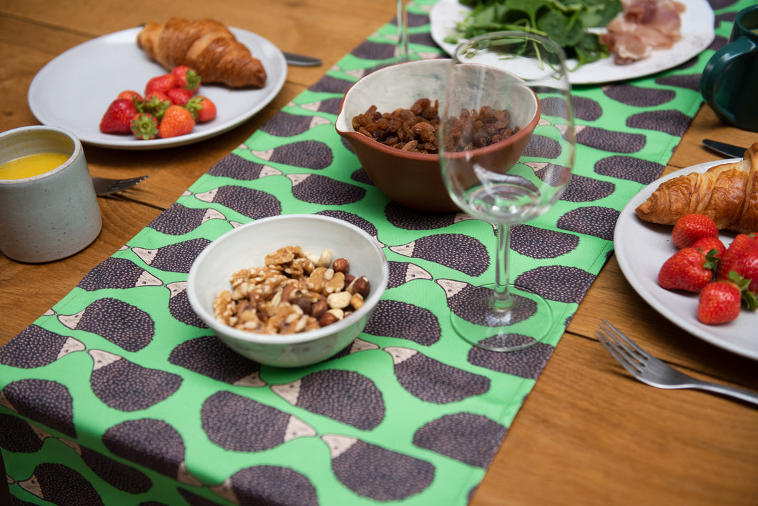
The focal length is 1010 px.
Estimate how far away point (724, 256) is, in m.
0.635
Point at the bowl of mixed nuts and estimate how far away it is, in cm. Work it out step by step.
Position in the image: (289, 287)
Edge pixels: (189, 299), (387, 275)
Apparent size = √((387 - 189)² + (299 - 275)²) = 199 px
Actual size ≈ 12.6 cm
Distance = focal length · actual size / apparent size = 1010 · 12.6 / 199 = 63.9 cm
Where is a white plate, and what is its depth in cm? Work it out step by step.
Position in the image: (131, 68)
Edge pixels: (29, 91), (282, 84)
Apparent size = √((282 - 29)² + (91 - 84)²) = 253 px
Actual size ≈ 22.9 cm
Distance = focal length · actual size / apparent size = 1010 · 22.9 / 253 = 91.4 cm
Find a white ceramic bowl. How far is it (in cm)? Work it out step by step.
Position in the image: (254, 255)
Edge pixels: (187, 294), (387, 272)
Apparent size = √((387 - 187)² + (294 - 272)²) = 201 px
Actual size ≈ 12.9 cm
Distance = focal length · actual size / apparent size = 1010 · 12.9 / 201 = 64.8 cm
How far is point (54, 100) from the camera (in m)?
0.889
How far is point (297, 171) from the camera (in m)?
0.811
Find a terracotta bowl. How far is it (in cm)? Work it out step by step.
Position in the image: (411, 166)
Edge pixels: (335, 125), (528, 141)
Apparent size = √((528 - 335)² + (141 - 125)²) = 194 px
Actual size ≈ 13.9 cm
Distance = focal length · actual size / apparent size = 1010 · 13.9 / 194 = 72.4 cm
